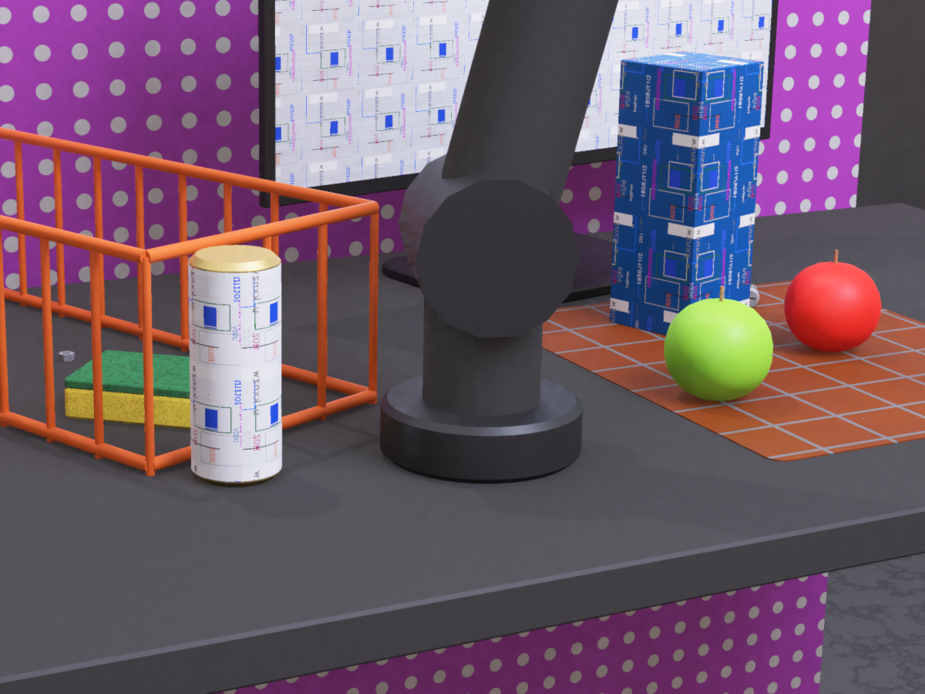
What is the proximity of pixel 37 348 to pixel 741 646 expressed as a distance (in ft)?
3.275

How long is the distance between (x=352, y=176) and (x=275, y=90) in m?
0.100

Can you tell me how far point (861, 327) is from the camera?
57.49 inches

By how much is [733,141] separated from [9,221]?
54.7 cm

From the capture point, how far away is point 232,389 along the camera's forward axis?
116.3 cm

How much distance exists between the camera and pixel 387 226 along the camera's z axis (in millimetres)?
1854

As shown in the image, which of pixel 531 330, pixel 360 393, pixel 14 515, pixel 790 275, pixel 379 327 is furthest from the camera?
pixel 790 275

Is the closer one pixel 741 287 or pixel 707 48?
pixel 741 287

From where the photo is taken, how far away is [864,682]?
2936mm

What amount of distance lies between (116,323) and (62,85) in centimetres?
28.1

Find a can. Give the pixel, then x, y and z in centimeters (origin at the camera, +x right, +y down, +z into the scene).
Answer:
[235,365], at (-12.9, 1.0, 115.9)

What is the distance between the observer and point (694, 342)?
4.376ft

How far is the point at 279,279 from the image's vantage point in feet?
3.832

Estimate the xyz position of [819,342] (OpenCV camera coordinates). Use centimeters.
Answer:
(25.7, -0.3, 146.8)

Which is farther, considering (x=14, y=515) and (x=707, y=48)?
(x=707, y=48)

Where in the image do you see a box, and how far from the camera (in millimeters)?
(684, 184), 1483 millimeters

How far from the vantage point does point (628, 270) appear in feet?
5.029

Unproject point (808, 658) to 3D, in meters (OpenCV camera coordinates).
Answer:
(0.379, 0.341, 2.233)

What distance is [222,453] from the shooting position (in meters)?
1.174
